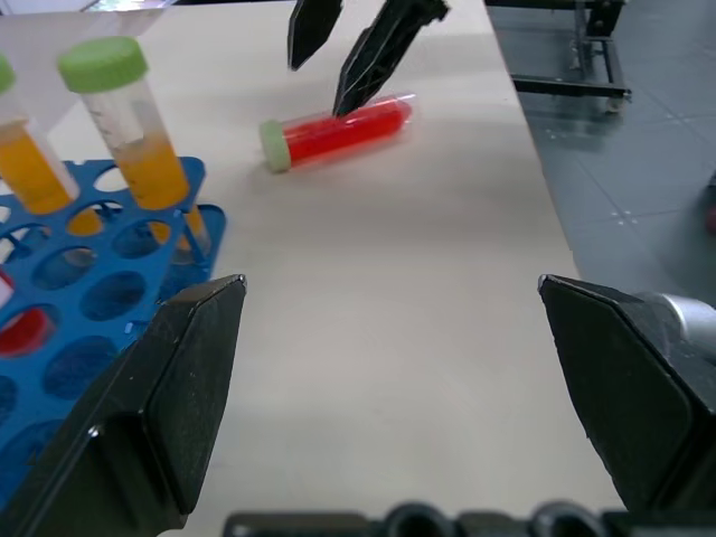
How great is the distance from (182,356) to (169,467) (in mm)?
16

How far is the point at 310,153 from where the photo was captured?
311 millimetres

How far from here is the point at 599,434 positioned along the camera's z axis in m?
0.079

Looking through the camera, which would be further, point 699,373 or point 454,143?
point 454,143

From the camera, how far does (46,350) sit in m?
0.171

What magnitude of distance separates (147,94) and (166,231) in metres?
0.065

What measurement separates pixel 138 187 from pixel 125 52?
6.6cm

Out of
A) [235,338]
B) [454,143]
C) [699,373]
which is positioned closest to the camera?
[699,373]

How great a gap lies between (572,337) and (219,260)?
0.217 meters

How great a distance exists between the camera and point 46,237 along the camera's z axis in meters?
0.232

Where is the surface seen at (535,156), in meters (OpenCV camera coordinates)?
(0.127, -0.082, 0.314)

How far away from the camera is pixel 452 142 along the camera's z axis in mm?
330

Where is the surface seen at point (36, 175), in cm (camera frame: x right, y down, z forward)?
(-16.2, -4.8, 22.1)

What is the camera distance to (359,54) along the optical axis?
8.92 inches

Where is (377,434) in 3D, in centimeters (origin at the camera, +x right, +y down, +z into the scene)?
(0.8, 6.9, 18.6)

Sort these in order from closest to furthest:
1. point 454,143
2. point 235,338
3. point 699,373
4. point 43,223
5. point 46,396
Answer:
point 699,373 < point 235,338 < point 46,396 < point 43,223 < point 454,143

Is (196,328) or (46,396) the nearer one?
(196,328)

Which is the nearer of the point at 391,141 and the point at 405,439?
the point at 405,439

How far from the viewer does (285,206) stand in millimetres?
291

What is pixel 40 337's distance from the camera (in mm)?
190

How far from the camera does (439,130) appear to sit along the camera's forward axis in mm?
341

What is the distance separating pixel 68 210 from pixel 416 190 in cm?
20.2

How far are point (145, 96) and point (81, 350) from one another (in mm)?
113
